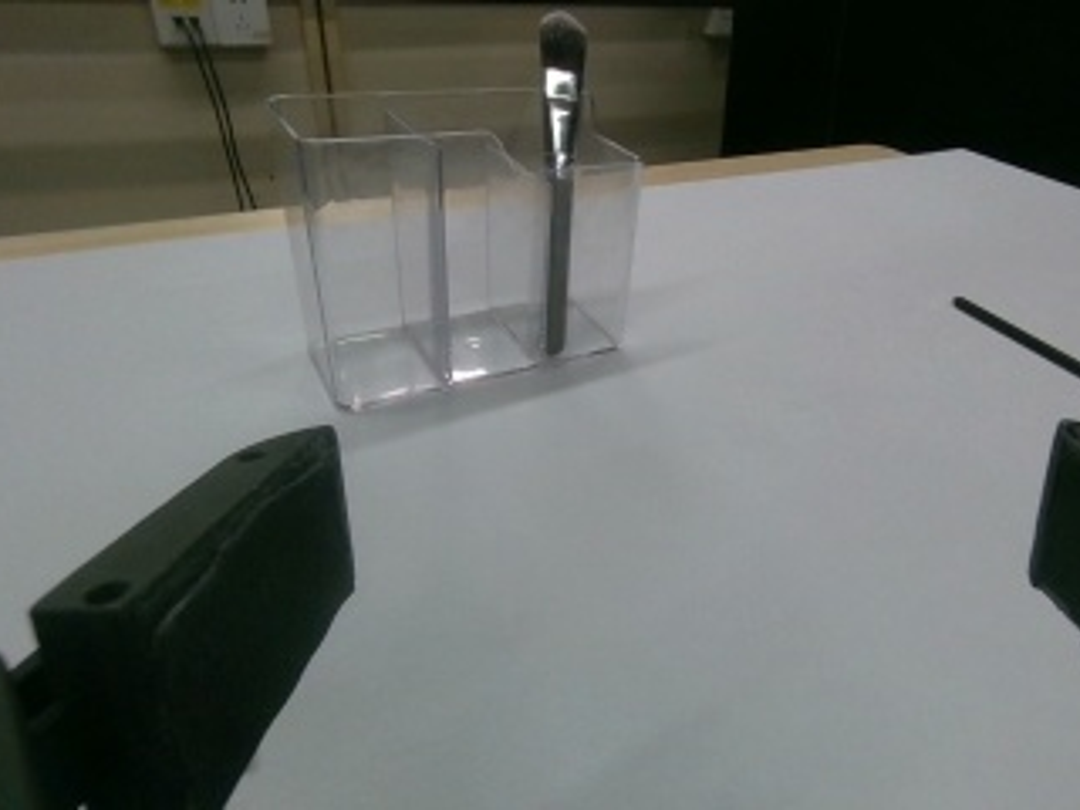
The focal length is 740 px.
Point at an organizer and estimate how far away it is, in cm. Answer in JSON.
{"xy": [410, 167], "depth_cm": 23.8}
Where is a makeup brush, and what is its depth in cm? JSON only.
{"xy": [565, 86], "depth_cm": 30.6}
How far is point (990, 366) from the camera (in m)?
0.351
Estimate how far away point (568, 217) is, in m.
0.280
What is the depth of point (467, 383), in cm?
29.7
